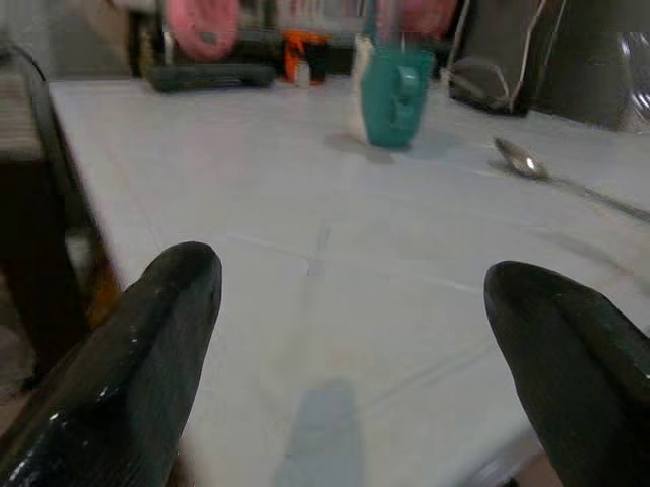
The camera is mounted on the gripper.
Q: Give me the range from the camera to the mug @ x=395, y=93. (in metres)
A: 0.383 metres
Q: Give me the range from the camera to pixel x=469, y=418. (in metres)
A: 0.153 metres
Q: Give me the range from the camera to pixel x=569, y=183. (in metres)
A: 0.398 metres
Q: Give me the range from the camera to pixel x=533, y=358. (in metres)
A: 0.079 metres
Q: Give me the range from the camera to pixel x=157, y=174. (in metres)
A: 0.341 metres
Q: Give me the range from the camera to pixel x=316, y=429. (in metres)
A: 0.143 metres
